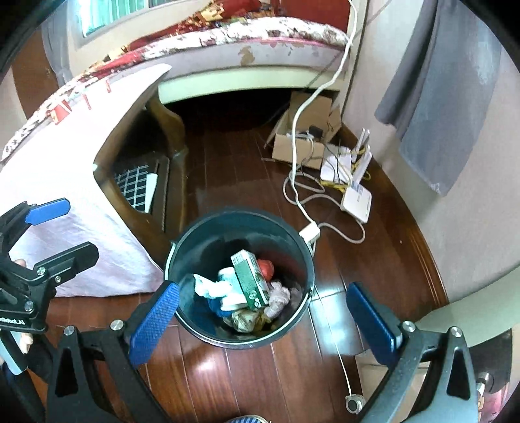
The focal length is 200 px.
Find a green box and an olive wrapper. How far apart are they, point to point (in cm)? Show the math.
Green box: pixel (252, 279), depth ≈ 40.9 cm
Olive wrapper: pixel (244, 320), depth ≈ 41.2 cm
Difference in the image plane ≈ 10.1 cm
Depth difference = 41.2 − 40.9 = 0.3 cm
Distance = √(difference in the image plane² + depth difference²) = √(10.1² + 0.3²) = 10.1 cm
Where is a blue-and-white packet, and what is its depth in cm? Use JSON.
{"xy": [221, 287], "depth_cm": 39.6}
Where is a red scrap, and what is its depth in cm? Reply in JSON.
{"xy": [266, 266], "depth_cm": 46.2}
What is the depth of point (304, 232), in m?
0.536
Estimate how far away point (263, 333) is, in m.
0.411
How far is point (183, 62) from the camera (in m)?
0.478
